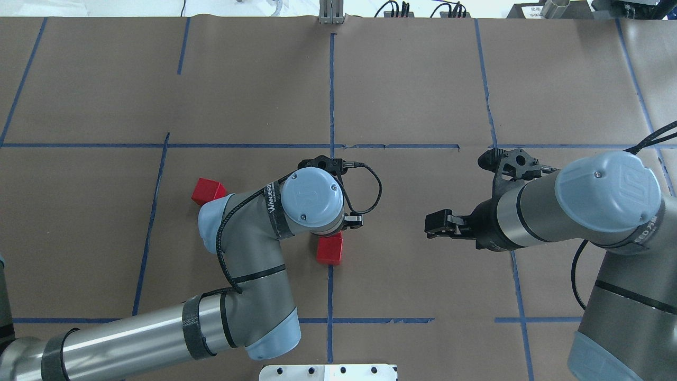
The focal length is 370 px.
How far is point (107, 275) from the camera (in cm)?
78.6
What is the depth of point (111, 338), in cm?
45.9
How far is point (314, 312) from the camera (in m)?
0.76
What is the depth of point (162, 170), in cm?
87.0
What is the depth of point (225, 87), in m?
0.95
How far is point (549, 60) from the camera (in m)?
0.99
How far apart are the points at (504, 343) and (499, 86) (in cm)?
62.8
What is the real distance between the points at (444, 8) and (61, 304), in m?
1.27
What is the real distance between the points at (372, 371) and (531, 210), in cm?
46.7
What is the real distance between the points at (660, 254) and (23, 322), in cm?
104.9
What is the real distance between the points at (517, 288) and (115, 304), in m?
0.84
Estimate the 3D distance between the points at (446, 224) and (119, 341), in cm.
45.4
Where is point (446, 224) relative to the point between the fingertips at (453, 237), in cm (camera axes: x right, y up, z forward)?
-4.3, 3.2, -10.7
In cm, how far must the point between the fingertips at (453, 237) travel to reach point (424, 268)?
17.9
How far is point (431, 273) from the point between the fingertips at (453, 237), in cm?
18.2
